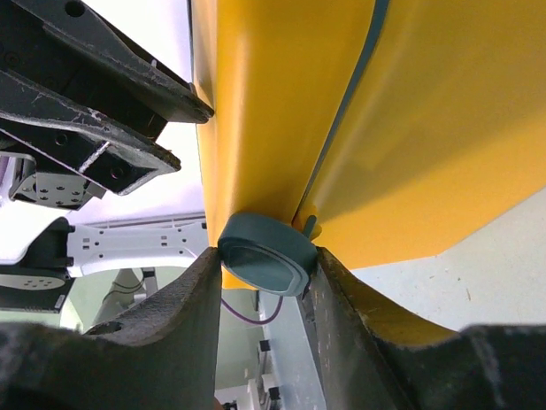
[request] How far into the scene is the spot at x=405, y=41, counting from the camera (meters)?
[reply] 0.079 meters.
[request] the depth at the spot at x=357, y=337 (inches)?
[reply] 2.7 inches.
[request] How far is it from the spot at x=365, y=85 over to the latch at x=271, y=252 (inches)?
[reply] 2.4 inches.
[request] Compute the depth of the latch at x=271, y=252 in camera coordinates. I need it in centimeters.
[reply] 12.6 centimeters.
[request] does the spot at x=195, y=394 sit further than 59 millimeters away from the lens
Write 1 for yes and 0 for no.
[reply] 1
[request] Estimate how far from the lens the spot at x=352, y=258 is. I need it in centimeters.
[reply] 21.5 centimeters.
